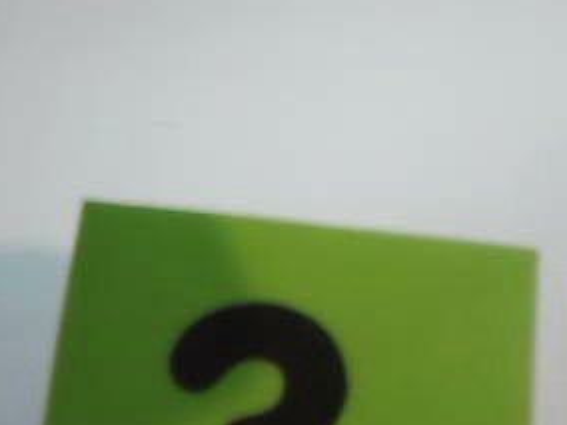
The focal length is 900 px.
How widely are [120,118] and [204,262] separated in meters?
0.184

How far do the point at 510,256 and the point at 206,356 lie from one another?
33 mm

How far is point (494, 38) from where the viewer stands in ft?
0.960

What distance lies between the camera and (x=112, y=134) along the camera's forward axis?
268mm

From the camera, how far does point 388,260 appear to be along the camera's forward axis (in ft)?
0.306

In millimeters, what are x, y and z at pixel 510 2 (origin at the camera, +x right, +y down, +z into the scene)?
(76, -70, 297)

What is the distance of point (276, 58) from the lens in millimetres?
281

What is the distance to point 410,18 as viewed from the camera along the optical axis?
0.954ft

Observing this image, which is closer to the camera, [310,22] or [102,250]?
[102,250]

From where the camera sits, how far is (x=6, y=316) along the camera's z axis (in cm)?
25.0

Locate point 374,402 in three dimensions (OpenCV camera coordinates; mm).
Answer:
(9, 19, 89)

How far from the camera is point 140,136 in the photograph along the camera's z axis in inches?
10.59

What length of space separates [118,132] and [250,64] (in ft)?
0.148

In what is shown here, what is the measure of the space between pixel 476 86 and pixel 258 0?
0.075 metres

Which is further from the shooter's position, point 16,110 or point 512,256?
point 16,110

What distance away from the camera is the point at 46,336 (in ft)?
0.821

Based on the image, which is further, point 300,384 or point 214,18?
point 214,18

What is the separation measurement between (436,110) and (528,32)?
1.76 inches

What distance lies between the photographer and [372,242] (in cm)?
9.4

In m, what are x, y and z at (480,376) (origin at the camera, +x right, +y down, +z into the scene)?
(0.020, 0.016, 0.089)
